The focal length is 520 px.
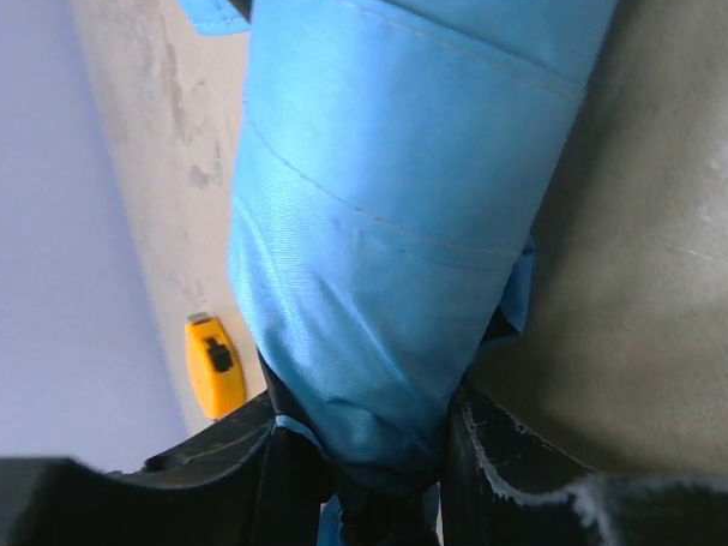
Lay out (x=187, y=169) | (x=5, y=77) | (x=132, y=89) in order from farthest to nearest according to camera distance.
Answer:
(x=5, y=77) > (x=132, y=89) > (x=187, y=169)

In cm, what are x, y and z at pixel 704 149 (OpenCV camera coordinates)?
(5.8, -2.1, 8.2)

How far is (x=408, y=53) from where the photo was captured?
74mm

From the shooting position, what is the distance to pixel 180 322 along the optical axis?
0.470 metres

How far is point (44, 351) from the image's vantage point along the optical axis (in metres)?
0.544

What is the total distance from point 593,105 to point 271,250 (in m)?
0.068

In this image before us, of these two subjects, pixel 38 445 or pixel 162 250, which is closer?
pixel 162 250

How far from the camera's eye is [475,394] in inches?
4.18

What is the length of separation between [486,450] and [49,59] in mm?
692

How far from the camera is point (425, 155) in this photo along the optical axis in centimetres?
8.0

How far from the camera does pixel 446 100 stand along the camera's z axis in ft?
0.251

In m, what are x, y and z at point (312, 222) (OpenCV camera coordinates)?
(-0.008, -0.009, 0.089)

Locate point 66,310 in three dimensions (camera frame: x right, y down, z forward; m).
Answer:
(-0.305, 0.038, 0.559)

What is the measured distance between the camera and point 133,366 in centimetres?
57.5

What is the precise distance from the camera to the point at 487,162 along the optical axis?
82 mm

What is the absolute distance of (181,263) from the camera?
416 mm

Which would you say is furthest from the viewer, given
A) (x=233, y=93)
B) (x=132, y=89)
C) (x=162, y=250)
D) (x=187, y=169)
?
(x=162, y=250)

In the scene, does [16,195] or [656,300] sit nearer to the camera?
[656,300]

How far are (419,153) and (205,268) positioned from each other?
0.999 ft

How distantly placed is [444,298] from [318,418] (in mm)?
33

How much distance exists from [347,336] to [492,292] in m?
0.030
